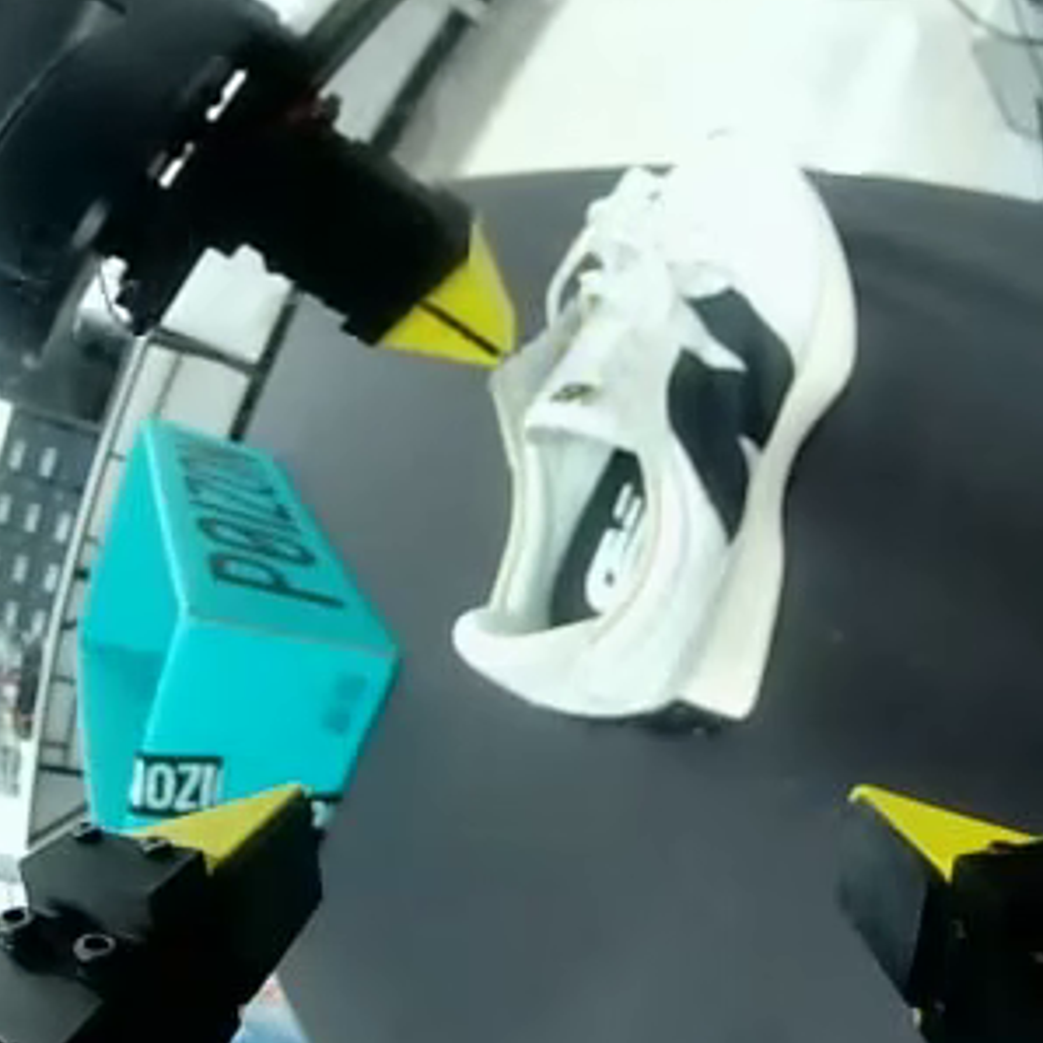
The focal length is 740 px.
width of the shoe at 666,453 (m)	0.134
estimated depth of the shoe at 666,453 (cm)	26.3
